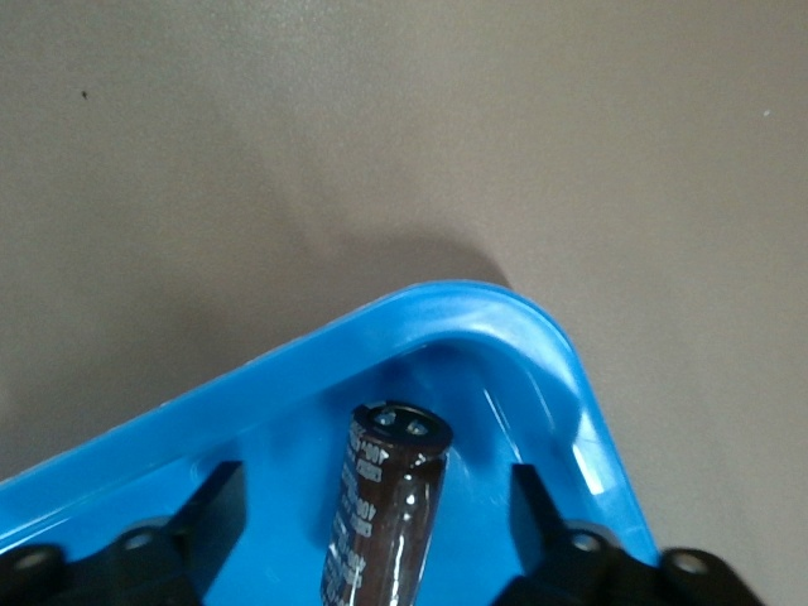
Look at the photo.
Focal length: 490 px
Measure the sideways offset of the dark capacitor from the jaws.
4 mm right
